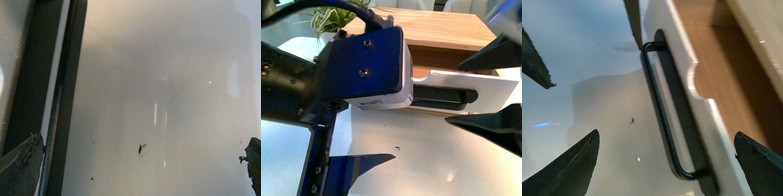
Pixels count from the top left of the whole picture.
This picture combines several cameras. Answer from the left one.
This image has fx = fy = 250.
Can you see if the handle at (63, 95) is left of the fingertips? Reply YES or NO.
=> YES
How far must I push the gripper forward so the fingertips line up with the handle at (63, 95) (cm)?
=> 6
